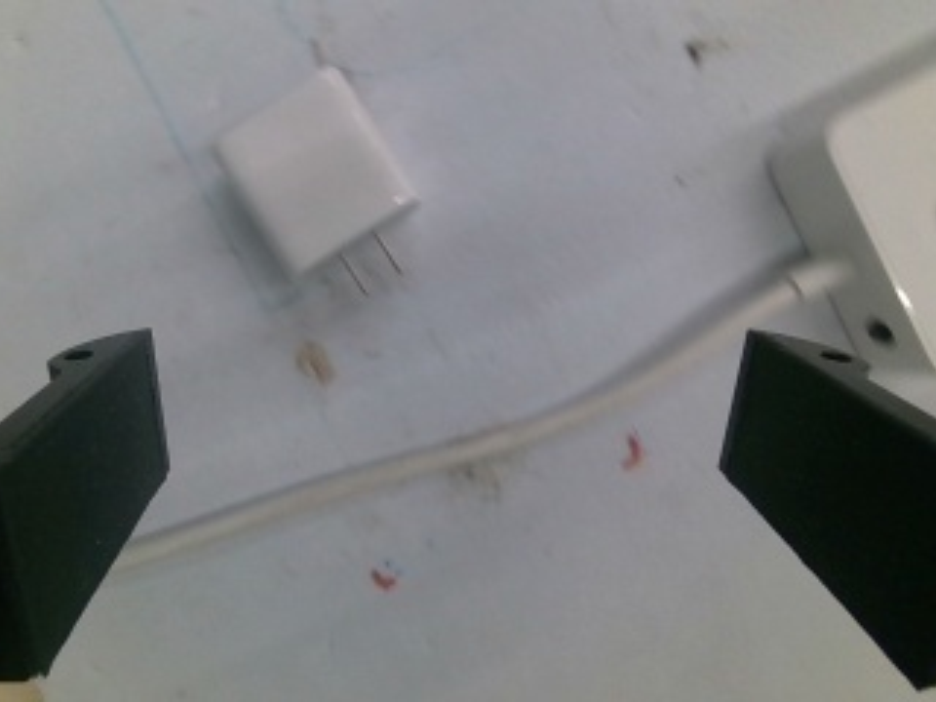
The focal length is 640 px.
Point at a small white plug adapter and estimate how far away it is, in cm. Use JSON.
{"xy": [314, 174], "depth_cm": 19.1}
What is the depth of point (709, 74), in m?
0.211
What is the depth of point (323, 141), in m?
0.191
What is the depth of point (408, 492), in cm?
22.1
